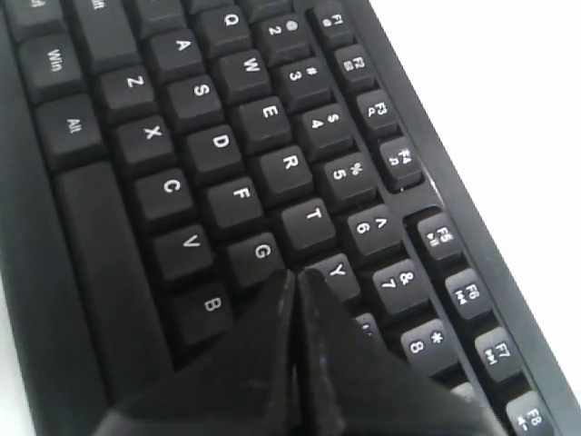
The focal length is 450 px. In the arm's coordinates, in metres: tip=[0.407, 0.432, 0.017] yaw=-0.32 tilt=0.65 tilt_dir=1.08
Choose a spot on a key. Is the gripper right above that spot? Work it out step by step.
Key: pixel (67, 123)
Going straight down, the gripper lands at: (291, 326)
Gap right in the picture ≈ -0.069 m
Gap up in the picture ≈ 0.059 m
Picture right, in the arm's axes = (cos(yaw), sin(yaw)) = (cos(-0.32), sin(-0.32)) = (0.949, -0.315)
Picture up, in the arm's axes = (-sin(yaw), cos(yaw)) = (0.315, 0.949)
Move = gap right · picture right + gap up · picture up = -0.069 · (0.949, -0.315) + 0.059 · (0.315, 0.949) = (-0.047, 0.078) m
Goal = tip + move = (0.407, 0.432) + (-0.047, 0.078) = (0.360, 0.510) m
Length of the move = √((-0.047)² + 0.078²) = 0.091 m
Lined up (within 0.02 m)? 0.091 ≥ 0.02, so no
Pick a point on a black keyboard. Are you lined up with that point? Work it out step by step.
Black keyboard: pixel (198, 147)
Going straight down, the gripper lands at: (291, 326)
Gap right in the picture ≈ -0.029 m
Gap up in the picture ≈ 0.053 m
Picture right, in the arm's axes = (cos(yaw), sin(yaw)) = (cos(-0.32), sin(-0.32)) = (0.949, -0.315)
Picture up, in the arm's axes = (-sin(yaw), cos(yaw)) = (0.315, 0.949)
Move = gap right · picture right + gap up · picture up = -0.029 · (0.949, -0.315) + 0.053 · (0.315, 0.949) = (-0.011, 0.059) m
Goal = tip + move = (0.407, 0.432) + (-0.011, 0.059) = (0.396, 0.491) m
Length of the move = √((-0.011)² + 0.059²) = 0.060 m
Lined up (within 0.02 m)? 0.060 ≥ 0.02, so no
